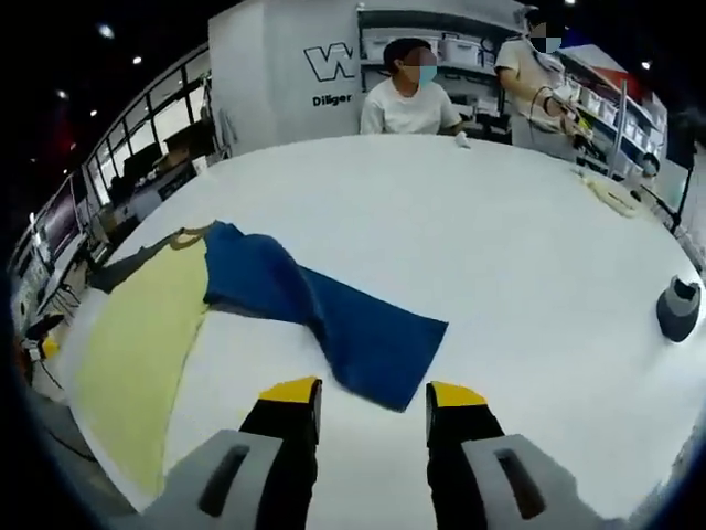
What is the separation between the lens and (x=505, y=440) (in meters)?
0.05

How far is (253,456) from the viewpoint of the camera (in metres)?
0.04

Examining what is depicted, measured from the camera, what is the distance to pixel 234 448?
0.152ft

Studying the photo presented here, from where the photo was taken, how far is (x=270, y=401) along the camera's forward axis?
7.9 centimetres
